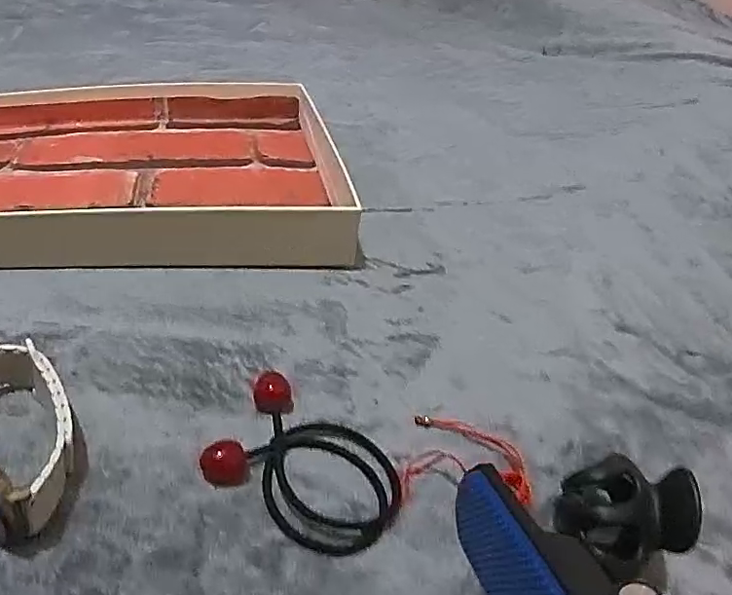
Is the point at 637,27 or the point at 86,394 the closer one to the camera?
the point at 86,394

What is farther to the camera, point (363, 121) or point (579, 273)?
point (363, 121)

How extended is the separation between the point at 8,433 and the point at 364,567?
0.466 feet

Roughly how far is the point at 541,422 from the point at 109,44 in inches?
28.67

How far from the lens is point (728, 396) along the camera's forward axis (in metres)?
0.28

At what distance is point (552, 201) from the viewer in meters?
0.43

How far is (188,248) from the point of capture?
11.67 inches

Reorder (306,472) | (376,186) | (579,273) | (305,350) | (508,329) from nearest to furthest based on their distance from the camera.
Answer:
1. (306,472)
2. (305,350)
3. (508,329)
4. (579,273)
5. (376,186)

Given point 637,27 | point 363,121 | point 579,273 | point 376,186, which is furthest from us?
point 637,27

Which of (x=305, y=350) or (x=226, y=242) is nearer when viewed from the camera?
(x=305, y=350)

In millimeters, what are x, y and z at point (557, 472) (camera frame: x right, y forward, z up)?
(80, 230, -69)

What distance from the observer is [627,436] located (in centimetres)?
25.0

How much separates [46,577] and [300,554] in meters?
0.08

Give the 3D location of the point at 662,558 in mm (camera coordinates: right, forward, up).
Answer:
(126, 207, -101)

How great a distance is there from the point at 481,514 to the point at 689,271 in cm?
31.8

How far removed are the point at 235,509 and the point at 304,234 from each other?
0.15m

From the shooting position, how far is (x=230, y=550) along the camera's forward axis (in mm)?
183

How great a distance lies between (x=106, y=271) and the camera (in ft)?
0.95

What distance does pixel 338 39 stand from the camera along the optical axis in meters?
0.81

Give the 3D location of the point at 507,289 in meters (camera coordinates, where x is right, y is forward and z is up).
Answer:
(0.079, 0.328, 0.004)

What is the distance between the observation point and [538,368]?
0.909 feet

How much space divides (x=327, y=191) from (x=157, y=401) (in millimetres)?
206

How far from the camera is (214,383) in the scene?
0.789 ft
